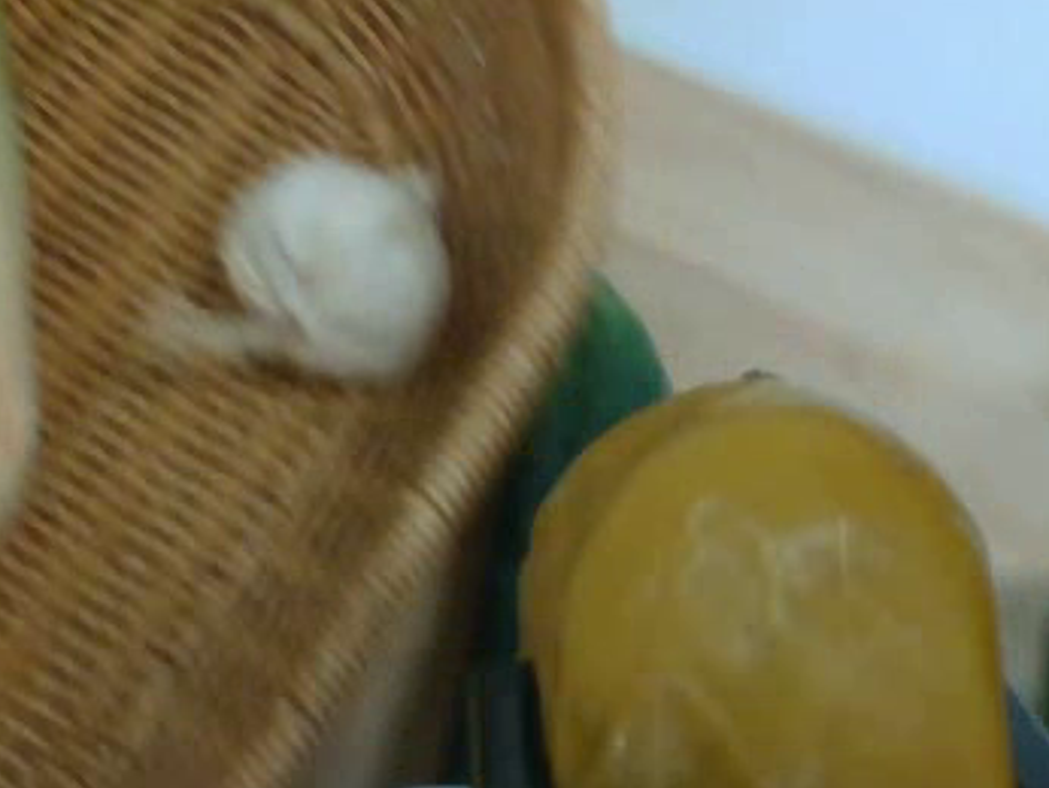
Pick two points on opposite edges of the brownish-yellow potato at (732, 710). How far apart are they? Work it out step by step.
True size: about 4.1 cm
Edges: (538, 719), (1004, 698)
Size in pixels = sqrt((1004 - 538)^2 + (719 - 698)^2) = 466 px
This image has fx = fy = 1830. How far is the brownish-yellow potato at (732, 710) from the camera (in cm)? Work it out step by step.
Distance = focal length * true size / size in pixels = 1830 * 4.1 / 466 = 16.1 cm
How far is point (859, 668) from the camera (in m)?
0.16
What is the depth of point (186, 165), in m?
0.44
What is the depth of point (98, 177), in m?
0.44
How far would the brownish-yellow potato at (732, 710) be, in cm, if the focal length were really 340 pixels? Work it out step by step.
Distance = focal length * true size / size in pixels = 340 * 4.1 / 466 = 3.0 cm
